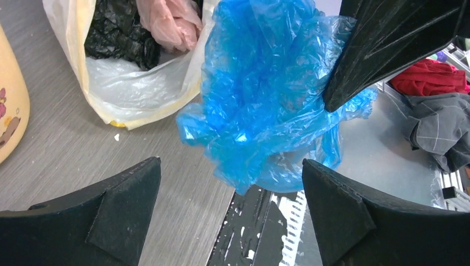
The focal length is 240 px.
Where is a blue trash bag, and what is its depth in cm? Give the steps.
Position in the image: (261, 124)
Edge pixels: (202, 71), (341, 120)
Size in pixels = √((341 - 202)² + (120 - 71)²) = 147 px
Physical size ≈ 10.3 cm
Depth = focal length · physical size / size in pixels = 240 · 10.3 / 147 = 16.8 cm
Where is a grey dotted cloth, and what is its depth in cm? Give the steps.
Position in the image: (438, 121)
Edge pixels: (436, 95), (436, 162)
Size in pixels = 162 - 95 = 67 px
Physical size ≈ 17.7 cm
Depth = focal length · physical size / size in pixels = 240 · 17.7 / 67 = 63.4 cm
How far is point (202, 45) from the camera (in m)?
0.358
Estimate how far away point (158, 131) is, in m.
0.369
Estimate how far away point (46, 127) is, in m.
0.308
